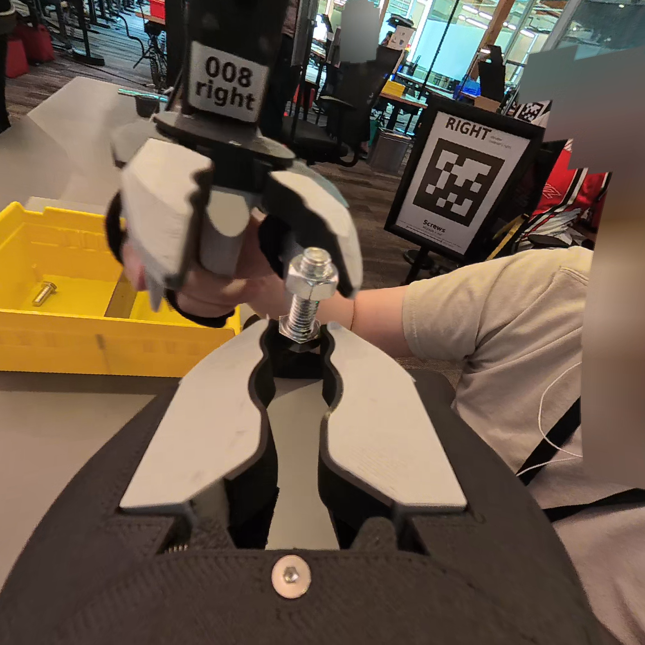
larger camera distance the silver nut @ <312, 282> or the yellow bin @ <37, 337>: the yellow bin
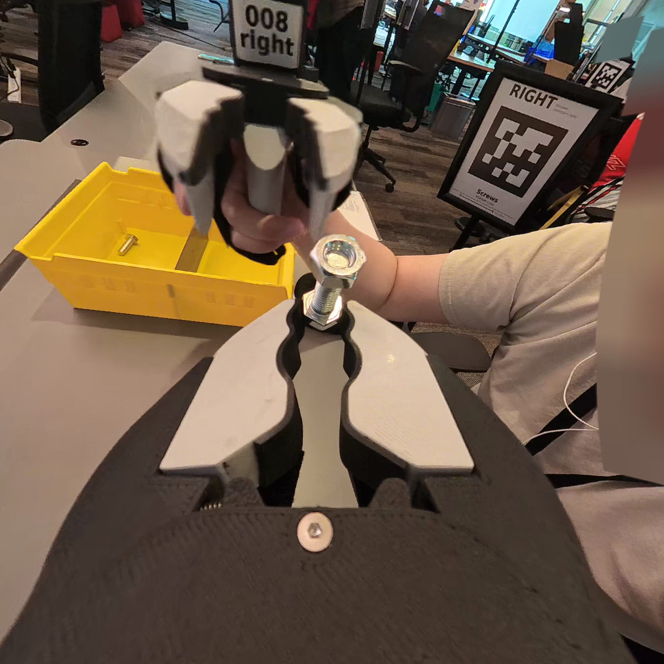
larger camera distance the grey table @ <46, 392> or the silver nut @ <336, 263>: the grey table
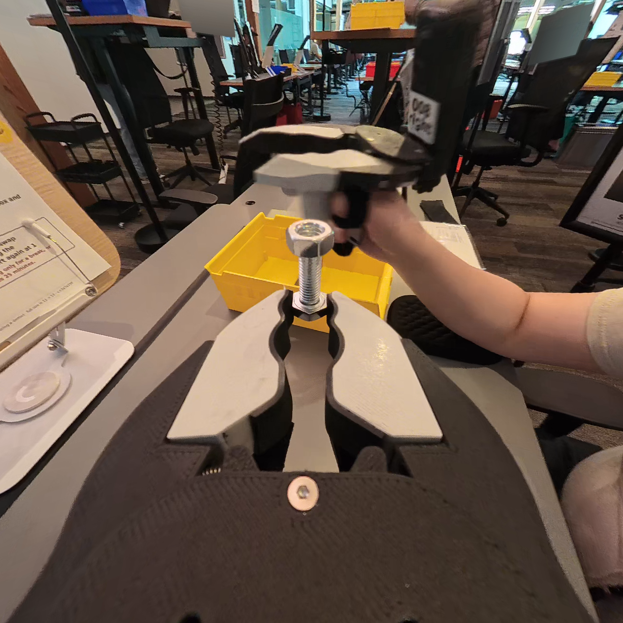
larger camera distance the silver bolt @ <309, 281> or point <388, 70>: point <388, 70>
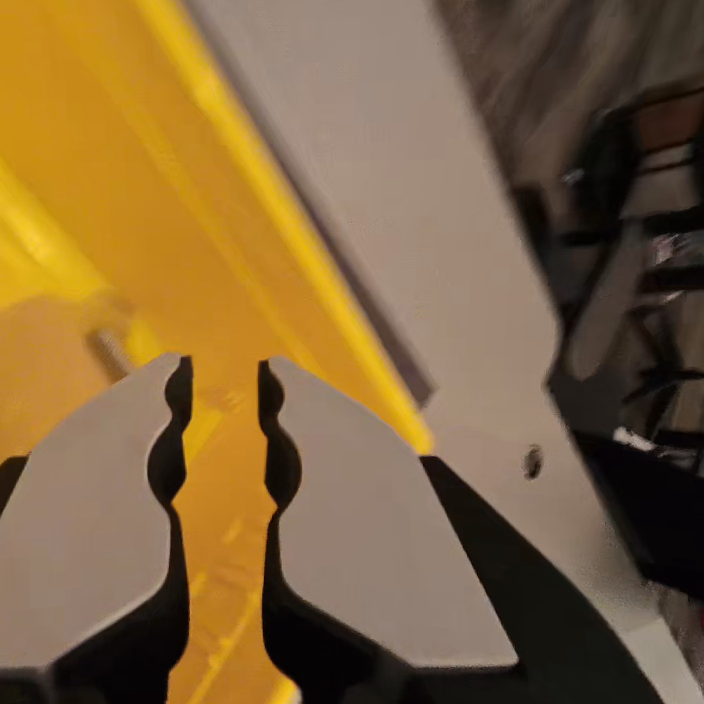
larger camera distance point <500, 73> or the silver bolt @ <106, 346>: point <500, 73>
